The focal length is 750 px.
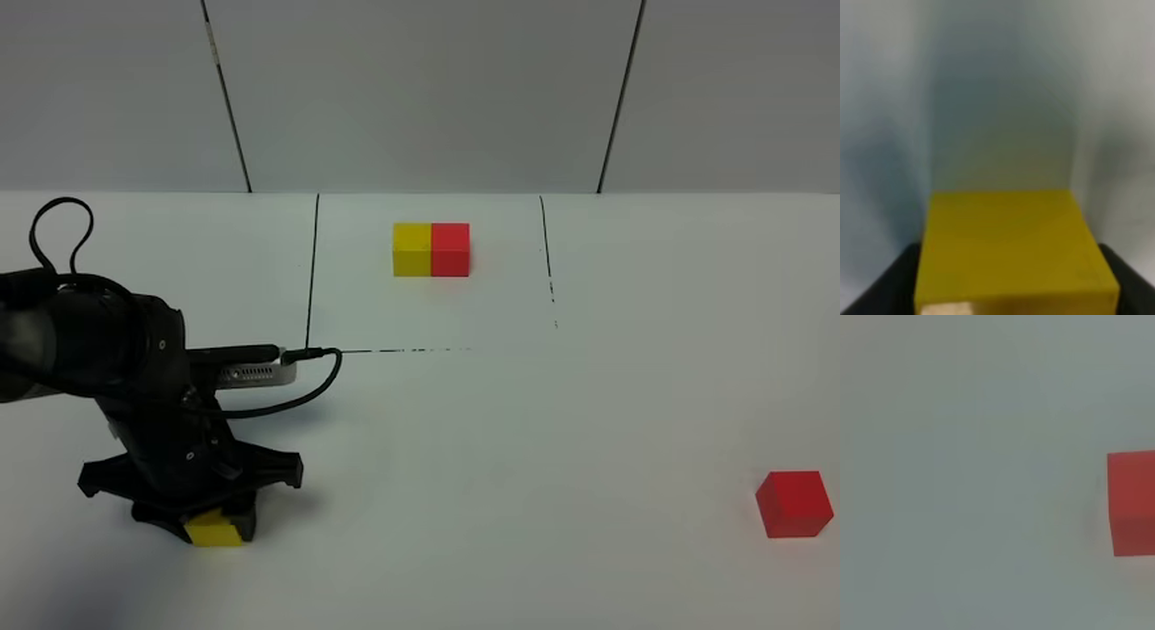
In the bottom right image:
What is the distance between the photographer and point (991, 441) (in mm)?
424

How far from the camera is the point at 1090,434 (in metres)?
0.418

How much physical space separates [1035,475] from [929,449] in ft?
0.212

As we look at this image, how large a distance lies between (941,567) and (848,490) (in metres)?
0.077

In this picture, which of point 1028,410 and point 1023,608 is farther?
point 1028,410

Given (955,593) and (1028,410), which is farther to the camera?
(1028,410)

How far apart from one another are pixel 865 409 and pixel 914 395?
0.030 metres

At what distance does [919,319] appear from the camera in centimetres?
50.3

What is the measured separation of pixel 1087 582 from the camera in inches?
14.06

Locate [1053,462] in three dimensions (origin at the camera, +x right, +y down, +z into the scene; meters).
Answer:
(0.030, -0.005, 0.408)

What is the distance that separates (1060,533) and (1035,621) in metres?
0.051

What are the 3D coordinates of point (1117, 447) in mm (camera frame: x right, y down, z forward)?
(65, -13, 409)

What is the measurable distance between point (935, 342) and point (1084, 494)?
0.517ft

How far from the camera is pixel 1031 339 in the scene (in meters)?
0.476

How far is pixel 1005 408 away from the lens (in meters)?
0.439

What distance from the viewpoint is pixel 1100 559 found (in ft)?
1.196

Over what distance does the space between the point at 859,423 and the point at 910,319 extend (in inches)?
3.74

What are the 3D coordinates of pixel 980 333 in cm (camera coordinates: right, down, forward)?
(-1.1, -8.9, 48.6)

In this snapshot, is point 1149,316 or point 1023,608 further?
point 1149,316

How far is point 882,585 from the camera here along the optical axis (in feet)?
1.214

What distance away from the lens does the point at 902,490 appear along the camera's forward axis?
409 mm
